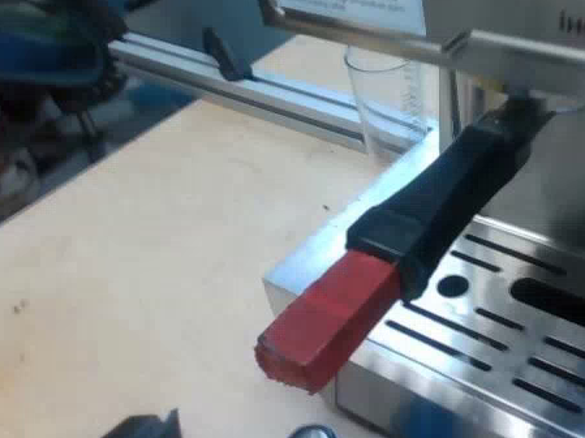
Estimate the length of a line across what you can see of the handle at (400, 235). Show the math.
Actual span ~ 2.9 cm
Endpoints: (369, 210), (436, 265)
Apparent span = sqrt((436 - 369)**2 + (265 - 210)**2) = 87 px
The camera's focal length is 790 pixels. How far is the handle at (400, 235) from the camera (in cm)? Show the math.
Distance from the camera = focal length * actual span / apparent span = 790 * 2.9 / 87 = 26.3 cm
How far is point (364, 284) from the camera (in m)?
0.249
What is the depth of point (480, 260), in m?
0.450
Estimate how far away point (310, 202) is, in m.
0.607
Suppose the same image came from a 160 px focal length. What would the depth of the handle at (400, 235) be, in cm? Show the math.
Distance from the camera = focal length * actual span / apparent span = 160 * 2.9 / 87 = 5.3 cm
